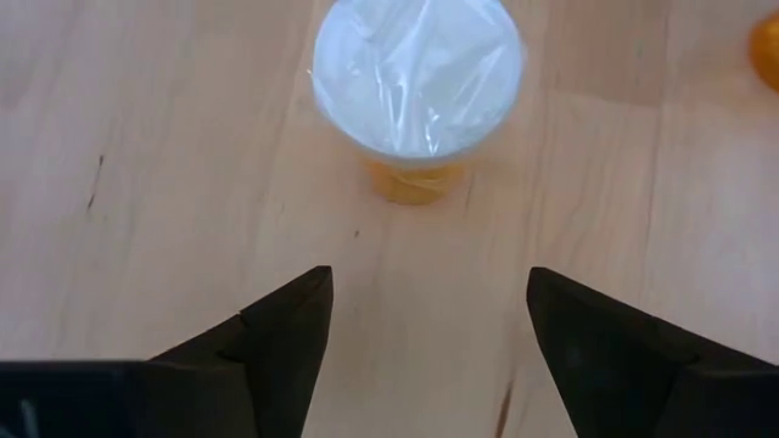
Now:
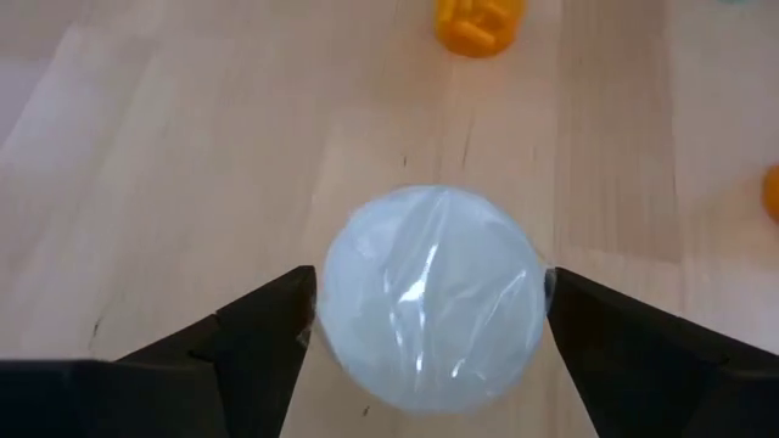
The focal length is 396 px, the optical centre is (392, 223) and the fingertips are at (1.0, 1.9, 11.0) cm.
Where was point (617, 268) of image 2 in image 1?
[598, 112]
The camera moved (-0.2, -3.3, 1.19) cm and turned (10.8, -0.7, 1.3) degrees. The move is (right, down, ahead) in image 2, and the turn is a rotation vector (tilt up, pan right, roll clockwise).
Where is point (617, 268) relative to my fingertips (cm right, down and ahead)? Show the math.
Match in image 1: (598, 112)
Lens distortion: small
With the camera's turn undone = (598, 112) rotated by (-10.8, 0.7, -1.3) degrees = (595, 184)
Shift in y = 184 - 268 = -84 px
Pixels from centre = 184 - 223 = -39 px
Depth = (focal length × move down - pixels from centre × move ahead) / shift = (396 × (-3.3) - (-39) × 1.19) / (-84) = (-1306.8 - (-46.41)) / (-84) = -1260.39 / (-84) = 15.0 cm
Right of the camera = (x - centre x) × depth / focal length = (617 - 392) × 15.0 / 396 = 8.5 cm
Down from the camera = (y - centre y) × depth / focal length = (268 - 223) × 15.0 / 396 = 1.7 cm
Offset = (right, down, depth) - fingertips = (8.5, 1.7, 15.0) - (1.0, 1.9, 11.0) = (7.5, -0.2, 4.0) cm
Is that point where the fingertips would close? no
